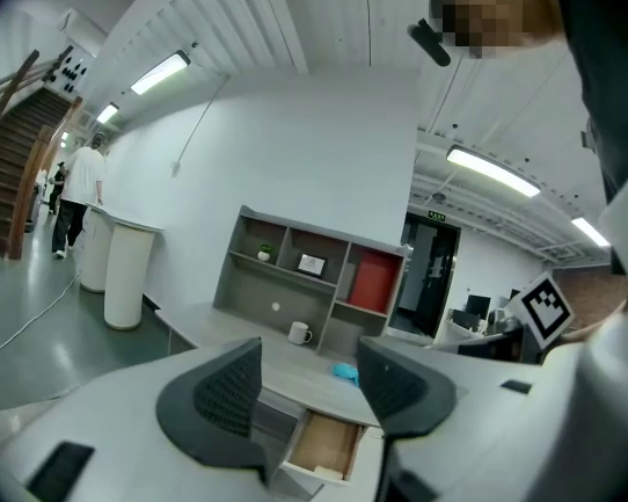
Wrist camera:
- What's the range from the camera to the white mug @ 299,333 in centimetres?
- about 81 cm
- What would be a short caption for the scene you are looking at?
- Robot gripper facing an office desk
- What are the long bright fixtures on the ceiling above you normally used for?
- They are used to light up the room.
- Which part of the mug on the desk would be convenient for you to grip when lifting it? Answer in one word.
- Handle
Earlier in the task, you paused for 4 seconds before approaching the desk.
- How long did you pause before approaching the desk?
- 4 seconds
